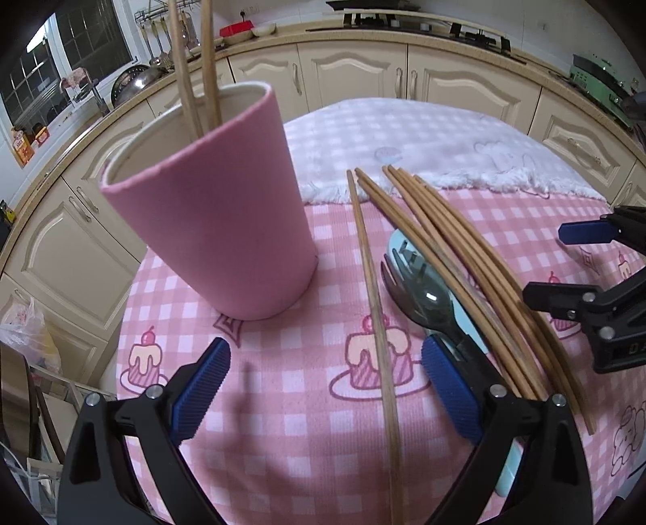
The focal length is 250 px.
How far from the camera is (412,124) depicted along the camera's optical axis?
241 millimetres

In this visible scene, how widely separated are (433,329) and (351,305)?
49mm

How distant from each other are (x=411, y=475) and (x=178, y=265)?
15.0 cm

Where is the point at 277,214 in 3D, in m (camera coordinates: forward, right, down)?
(0.098, -0.019, -0.023)

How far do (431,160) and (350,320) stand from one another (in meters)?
0.17

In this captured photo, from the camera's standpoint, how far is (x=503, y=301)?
126 millimetres

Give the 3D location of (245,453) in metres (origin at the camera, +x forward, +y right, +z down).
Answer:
(0.102, -0.043, 0.099)

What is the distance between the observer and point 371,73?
0.61 meters

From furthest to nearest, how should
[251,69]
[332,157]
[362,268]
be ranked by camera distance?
[251,69] > [332,157] > [362,268]

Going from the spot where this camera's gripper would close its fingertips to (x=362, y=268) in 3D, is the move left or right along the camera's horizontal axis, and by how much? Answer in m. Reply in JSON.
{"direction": "right", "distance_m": 0.023}

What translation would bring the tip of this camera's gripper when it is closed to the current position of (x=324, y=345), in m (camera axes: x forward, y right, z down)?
(0.002, 0.000, 0.007)

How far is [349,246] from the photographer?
0.539ft

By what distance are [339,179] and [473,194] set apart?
11.6 cm

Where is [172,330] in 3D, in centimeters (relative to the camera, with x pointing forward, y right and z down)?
(14.5, -10.6, 4.2)

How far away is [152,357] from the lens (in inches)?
5.33

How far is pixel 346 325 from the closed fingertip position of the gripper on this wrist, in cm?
1.4

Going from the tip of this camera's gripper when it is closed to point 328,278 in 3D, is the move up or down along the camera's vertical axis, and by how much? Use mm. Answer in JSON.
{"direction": "up", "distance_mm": 29}

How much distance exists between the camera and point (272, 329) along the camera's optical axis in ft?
0.46

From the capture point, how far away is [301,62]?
26.62 inches

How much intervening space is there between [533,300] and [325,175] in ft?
0.61

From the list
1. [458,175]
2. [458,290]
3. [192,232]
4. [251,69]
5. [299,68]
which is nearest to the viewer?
[192,232]

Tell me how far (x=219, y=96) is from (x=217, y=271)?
0.09 m

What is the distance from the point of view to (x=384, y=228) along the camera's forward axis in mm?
169

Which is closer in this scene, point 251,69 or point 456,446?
point 456,446

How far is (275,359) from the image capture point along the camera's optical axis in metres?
0.13

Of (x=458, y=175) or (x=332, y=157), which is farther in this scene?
(x=332, y=157)

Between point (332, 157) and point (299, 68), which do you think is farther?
point (299, 68)
